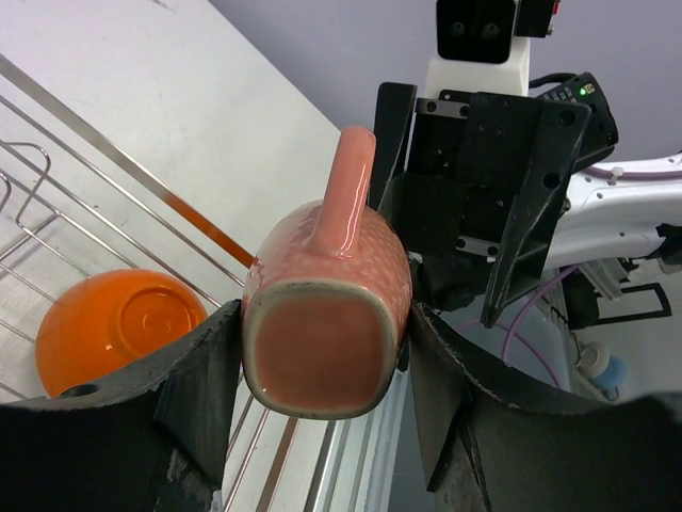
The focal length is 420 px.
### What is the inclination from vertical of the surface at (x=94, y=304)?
~43°

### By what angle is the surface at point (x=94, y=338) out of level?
~43°

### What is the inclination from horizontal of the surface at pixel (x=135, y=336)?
~3°

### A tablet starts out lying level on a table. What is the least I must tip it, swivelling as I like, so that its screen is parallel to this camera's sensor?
~52°

